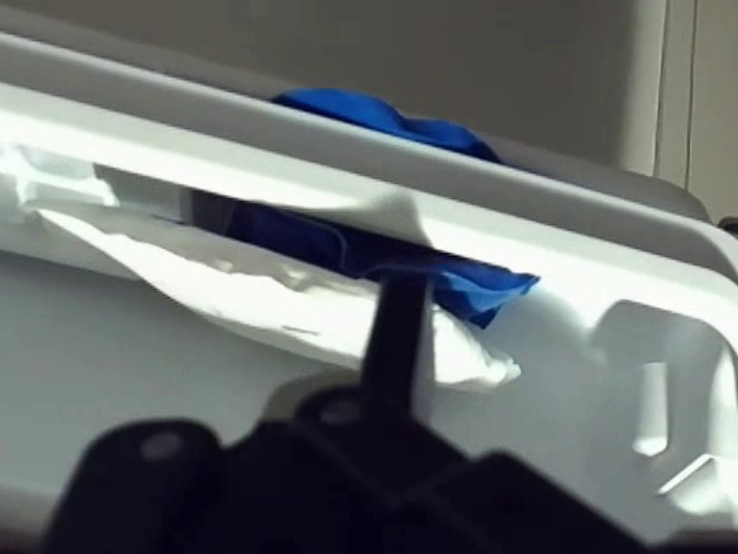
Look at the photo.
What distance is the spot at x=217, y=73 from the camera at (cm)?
It's about 40.1 cm away.
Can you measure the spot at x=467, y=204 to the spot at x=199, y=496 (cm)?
I'd say 25.9 cm.
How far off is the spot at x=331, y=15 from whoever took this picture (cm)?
I'd say 90.0 cm.
